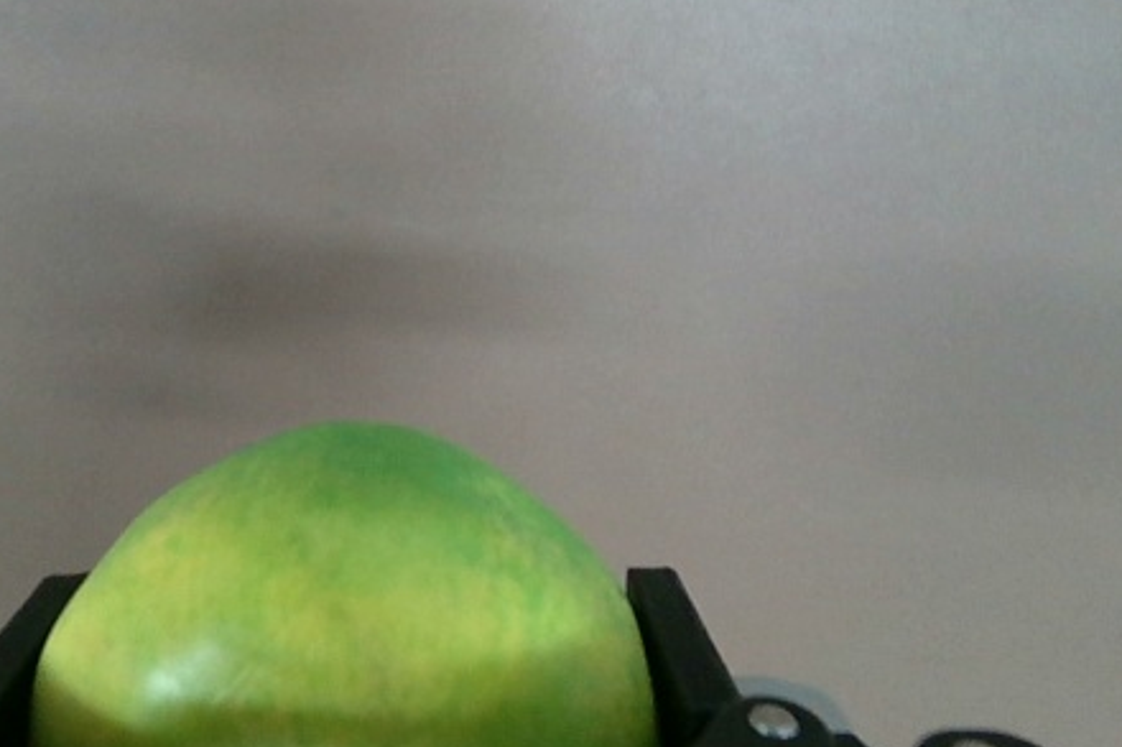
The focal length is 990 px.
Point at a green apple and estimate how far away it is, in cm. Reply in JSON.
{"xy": [350, 641], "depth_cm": 10.8}
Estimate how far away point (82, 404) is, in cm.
37.8
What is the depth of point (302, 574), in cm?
11.2
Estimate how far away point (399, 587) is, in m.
0.112
